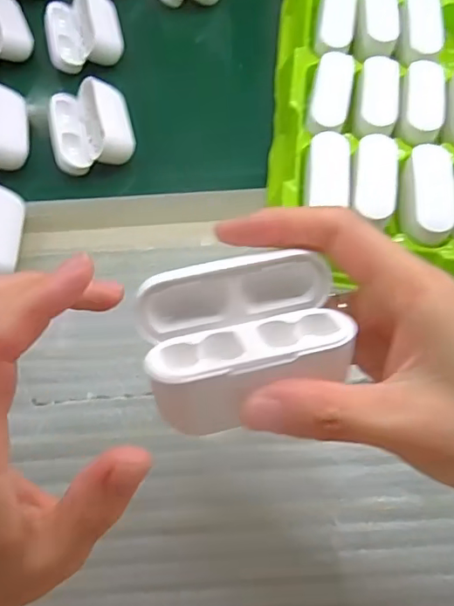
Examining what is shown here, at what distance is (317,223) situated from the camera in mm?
175

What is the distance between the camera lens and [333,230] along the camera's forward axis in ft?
0.575

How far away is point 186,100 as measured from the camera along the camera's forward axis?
0.414m

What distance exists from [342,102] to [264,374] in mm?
254

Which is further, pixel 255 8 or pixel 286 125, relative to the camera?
pixel 255 8

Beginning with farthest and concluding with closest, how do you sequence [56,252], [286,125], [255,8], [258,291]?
[255,8]
[286,125]
[56,252]
[258,291]

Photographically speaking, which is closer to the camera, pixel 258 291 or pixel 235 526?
pixel 258 291

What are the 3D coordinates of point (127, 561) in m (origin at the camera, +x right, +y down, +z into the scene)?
(-0.051, 0.132, 0.264)

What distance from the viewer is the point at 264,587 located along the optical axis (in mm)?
262

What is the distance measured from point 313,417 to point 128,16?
404mm

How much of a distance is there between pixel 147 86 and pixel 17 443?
0.919ft

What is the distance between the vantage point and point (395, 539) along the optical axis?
270 millimetres

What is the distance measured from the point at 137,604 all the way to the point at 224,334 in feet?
0.568

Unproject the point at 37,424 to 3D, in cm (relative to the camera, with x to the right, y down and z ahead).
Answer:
(-10.6, 6.8, 28.9)

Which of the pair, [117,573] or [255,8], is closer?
[117,573]

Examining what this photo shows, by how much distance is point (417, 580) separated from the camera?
26.3cm

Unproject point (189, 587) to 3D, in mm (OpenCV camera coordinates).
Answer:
(-19, 144, 263)

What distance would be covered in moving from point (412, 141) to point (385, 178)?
4.2 centimetres

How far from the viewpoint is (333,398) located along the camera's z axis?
15.7 cm

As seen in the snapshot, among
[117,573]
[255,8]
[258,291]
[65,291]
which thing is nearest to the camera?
[65,291]

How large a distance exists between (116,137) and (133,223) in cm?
6.1

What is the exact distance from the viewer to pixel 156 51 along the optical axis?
0.430 m

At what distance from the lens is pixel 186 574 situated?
26.5 centimetres
